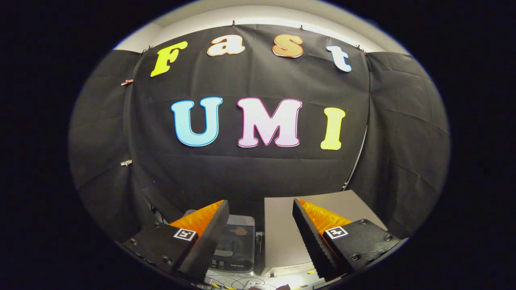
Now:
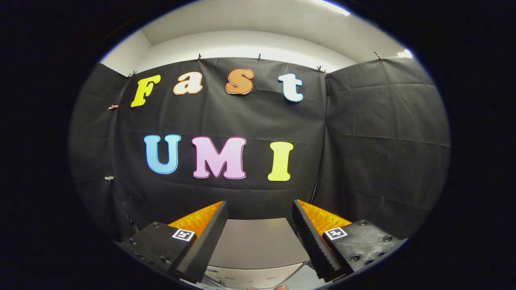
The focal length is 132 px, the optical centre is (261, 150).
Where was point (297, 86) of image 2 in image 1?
[344, 58]
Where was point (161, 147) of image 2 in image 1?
[196, 113]
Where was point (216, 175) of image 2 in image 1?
[266, 142]
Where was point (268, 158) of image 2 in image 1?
[322, 125]
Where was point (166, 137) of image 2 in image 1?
[202, 101]
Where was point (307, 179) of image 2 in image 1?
[354, 150]
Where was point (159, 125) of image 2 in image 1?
[191, 89]
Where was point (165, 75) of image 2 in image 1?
[193, 41]
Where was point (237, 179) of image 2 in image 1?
[290, 146]
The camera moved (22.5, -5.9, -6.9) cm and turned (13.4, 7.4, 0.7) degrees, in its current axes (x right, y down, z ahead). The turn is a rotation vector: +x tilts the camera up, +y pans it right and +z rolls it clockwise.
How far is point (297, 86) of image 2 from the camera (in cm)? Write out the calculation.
Same point in image 1: (344, 58)
Lens distortion: too large to triangulate
Estimated depth ~ 85.9 cm
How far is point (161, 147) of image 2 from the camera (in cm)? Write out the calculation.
Same point in image 1: (196, 113)
Lens distortion: too large to triangulate
Estimated depth ~ 73.0 cm
